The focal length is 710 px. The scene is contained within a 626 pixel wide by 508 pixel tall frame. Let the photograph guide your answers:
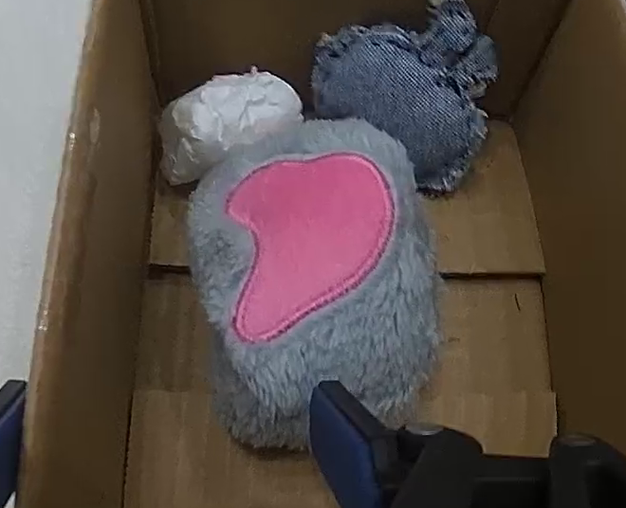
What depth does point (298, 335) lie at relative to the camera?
0.161 m

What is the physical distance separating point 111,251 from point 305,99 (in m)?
0.106

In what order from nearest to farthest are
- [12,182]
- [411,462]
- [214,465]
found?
[411,462] → [214,465] → [12,182]

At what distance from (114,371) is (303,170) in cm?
7.1

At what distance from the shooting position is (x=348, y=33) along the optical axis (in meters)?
0.221

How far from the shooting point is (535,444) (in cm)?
21.0

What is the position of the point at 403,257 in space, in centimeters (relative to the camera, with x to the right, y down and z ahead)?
(2.1, 0.1, 16.6)

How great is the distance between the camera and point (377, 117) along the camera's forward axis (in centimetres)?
22.4

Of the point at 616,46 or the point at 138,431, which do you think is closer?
the point at 616,46

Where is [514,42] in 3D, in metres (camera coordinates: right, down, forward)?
(0.070, -0.069, 0.225)

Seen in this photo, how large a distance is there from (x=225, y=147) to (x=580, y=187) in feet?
0.364

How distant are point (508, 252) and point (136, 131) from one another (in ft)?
0.428

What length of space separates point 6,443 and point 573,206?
177mm

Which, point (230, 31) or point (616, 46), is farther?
point (230, 31)

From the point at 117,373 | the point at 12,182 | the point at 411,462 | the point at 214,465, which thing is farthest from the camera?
the point at 12,182

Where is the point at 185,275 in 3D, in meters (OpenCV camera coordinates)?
(-0.043, 0.007, 0.234)

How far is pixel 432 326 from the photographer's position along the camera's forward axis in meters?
0.177

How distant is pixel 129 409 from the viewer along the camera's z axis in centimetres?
20.2

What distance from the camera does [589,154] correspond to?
202 mm

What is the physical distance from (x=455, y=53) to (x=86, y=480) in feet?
0.542

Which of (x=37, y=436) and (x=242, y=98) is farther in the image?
(x=242, y=98)

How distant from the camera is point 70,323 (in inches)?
5.33

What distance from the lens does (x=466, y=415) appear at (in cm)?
21.4
